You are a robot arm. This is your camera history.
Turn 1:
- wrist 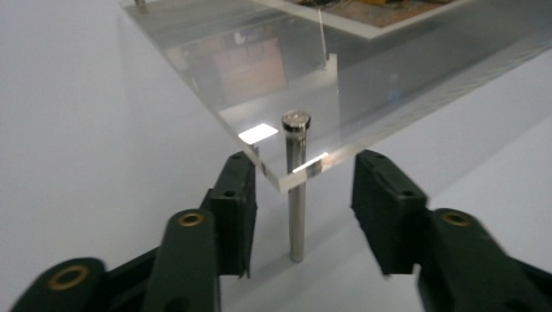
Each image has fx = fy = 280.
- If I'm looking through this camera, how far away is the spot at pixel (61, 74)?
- Around 18.2 centimeters
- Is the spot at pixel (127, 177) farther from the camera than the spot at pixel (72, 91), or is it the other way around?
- The spot at pixel (72, 91)
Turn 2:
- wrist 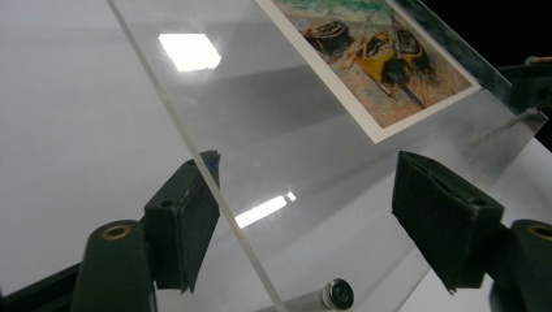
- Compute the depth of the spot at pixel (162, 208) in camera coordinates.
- Around 6.7 centimeters
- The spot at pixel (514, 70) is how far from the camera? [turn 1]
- Around 20.7 centimeters
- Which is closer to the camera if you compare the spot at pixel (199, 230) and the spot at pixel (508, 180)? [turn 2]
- The spot at pixel (199, 230)
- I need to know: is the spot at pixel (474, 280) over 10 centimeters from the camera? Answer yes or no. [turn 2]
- No
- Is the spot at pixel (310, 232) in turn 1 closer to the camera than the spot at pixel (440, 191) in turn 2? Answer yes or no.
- No
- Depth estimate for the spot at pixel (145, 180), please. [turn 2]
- Around 15.5 centimeters
